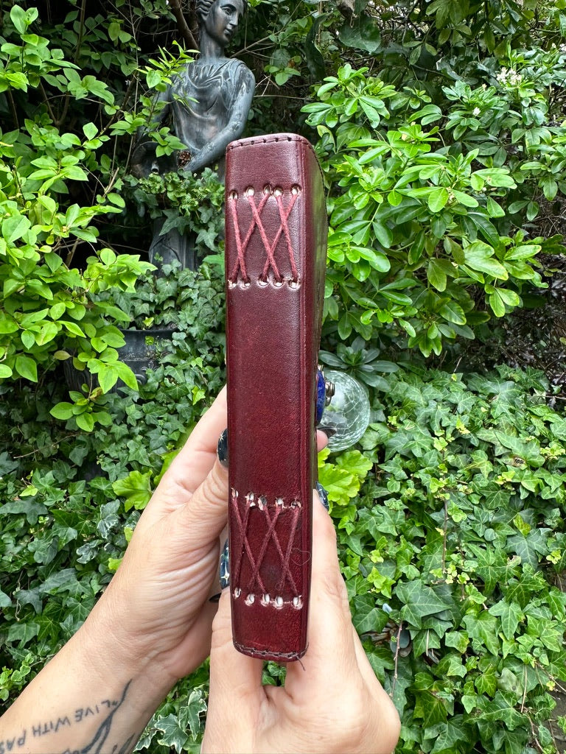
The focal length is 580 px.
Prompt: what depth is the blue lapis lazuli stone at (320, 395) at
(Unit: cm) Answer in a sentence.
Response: From the viewpoint of this photo, the blue lapis lazuli stone at (320, 395) is 28.9 cm away.

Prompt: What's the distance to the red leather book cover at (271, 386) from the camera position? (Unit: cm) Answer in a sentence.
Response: The red leather book cover at (271, 386) sits 22.2 cm from the camera.

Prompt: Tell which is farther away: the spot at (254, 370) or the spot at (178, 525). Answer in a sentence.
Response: Comparing the spot at (178, 525) and the spot at (254, 370), the more distant object is the spot at (178, 525).

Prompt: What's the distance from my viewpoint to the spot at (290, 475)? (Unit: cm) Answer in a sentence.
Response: The spot at (290, 475) lies at roughly 22.4 cm from the camera.

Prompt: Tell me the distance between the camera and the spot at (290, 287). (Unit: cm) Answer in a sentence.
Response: The camera sees the spot at (290, 287) at a depth of 21.8 cm.

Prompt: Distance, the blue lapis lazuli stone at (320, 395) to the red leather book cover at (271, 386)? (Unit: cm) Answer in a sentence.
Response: The blue lapis lazuli stone at (320, 395) and the red leather book cover at (271, 386) are 7.1 cm apart.

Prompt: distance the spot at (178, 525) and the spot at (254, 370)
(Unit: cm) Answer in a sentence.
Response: From the spot at (178, 525) to the spot at (254, 370) it is 11.0 cm.

